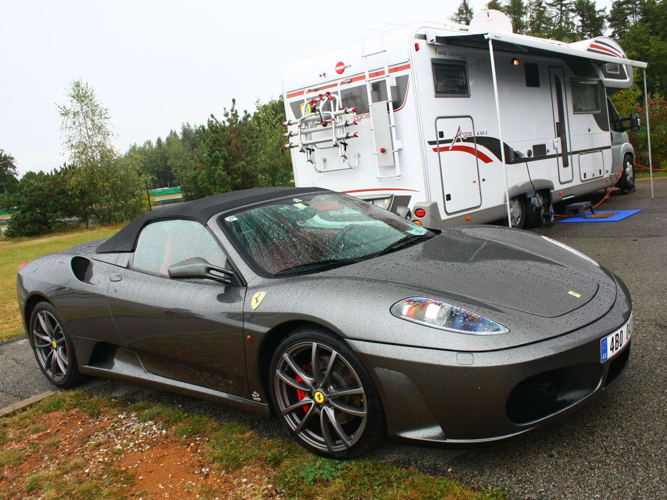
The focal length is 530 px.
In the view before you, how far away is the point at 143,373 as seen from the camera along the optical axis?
134 inches

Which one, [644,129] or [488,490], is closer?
[488,490]

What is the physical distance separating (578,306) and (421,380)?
87 cm

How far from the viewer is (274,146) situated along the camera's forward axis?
93.1ft

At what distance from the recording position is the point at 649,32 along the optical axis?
51.6 metres

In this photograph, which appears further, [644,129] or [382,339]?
[644,129]

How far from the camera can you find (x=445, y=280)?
2.56m

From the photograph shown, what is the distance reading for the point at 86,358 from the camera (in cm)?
379

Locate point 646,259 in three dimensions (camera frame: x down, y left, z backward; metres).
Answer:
(0.11, -3.37, -5.68)

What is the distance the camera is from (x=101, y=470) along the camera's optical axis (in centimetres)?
284

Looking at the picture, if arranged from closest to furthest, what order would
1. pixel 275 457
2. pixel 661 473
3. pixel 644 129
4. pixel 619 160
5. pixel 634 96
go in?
pixel 661 473, pixel 275 457, pixel 619 160, pixel 644 129, pixel 634 96

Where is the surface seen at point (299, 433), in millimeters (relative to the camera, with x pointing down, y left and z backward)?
(902, 167, -2633)

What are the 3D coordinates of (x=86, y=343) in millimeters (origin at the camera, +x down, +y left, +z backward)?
(649, 1717, -3743)

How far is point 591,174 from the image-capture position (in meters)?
9.79

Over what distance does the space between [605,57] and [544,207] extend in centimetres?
279

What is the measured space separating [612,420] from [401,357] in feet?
3.70

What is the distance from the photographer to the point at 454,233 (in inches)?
142

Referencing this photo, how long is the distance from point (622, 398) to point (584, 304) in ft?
2.00

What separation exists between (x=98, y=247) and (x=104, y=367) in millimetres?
875

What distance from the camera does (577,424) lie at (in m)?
2.50

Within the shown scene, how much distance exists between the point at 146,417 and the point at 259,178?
78.6 ft

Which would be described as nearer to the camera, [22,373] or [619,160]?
[22,373]

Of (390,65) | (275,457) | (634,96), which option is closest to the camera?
(275,457)
